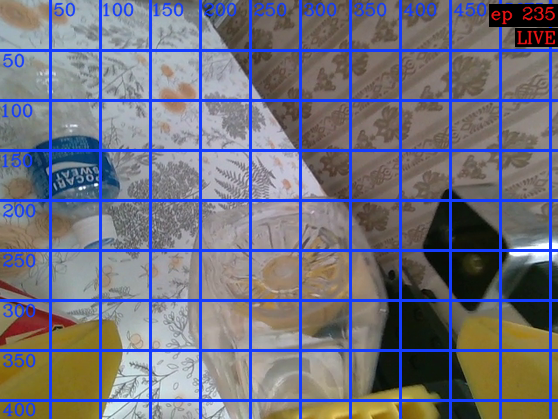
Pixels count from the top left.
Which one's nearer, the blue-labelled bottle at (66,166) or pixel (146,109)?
blue-labelled bottle at (66,166)

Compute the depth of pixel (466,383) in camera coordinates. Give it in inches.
5.3

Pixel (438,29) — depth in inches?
20.8

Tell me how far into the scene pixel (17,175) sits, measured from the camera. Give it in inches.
11.6

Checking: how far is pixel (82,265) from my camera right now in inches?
11.8

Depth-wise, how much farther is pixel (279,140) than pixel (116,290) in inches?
12.2

